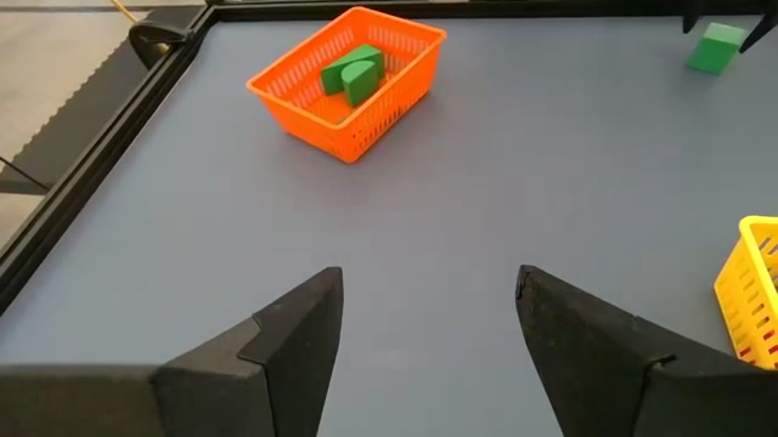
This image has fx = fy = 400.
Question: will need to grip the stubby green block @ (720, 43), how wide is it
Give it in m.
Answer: About 0.031 m

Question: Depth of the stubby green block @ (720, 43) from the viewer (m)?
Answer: About 0.347 m

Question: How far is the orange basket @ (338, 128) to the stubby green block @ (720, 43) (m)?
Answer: About 0.348 m

